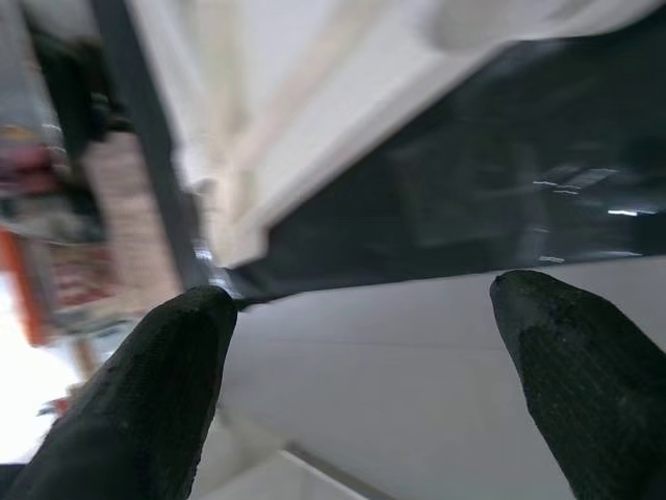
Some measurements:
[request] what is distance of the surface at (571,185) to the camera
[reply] 16.7 cm.
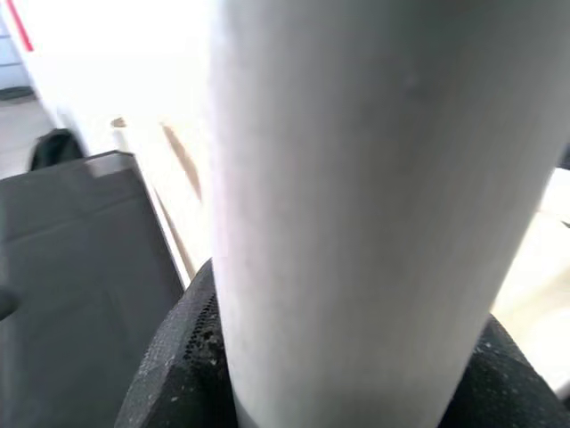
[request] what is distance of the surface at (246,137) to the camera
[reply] 4.8 cm.
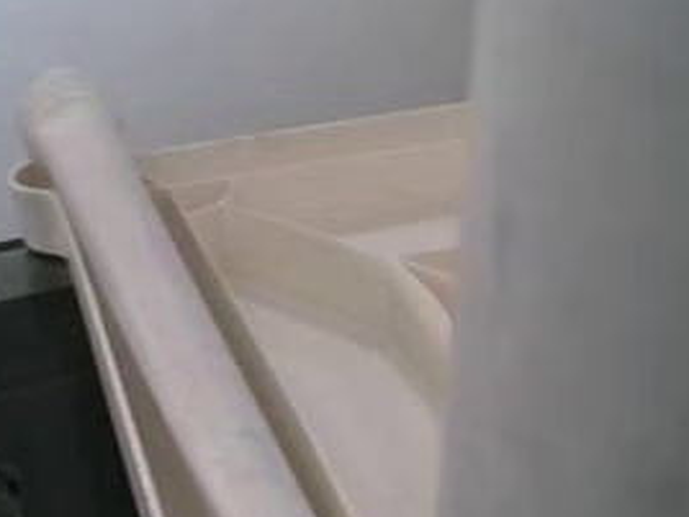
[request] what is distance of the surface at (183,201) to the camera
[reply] 49.6 cm.
